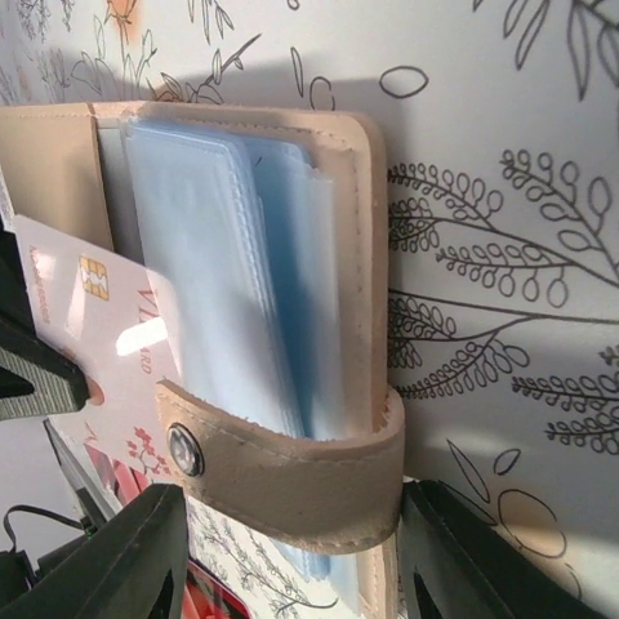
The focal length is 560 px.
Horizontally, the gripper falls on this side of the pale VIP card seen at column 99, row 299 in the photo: right
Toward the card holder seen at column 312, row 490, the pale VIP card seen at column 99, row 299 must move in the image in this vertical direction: down.
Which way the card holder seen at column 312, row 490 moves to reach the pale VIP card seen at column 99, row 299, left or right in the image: left.
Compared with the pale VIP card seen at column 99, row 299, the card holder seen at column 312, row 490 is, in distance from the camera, closer.
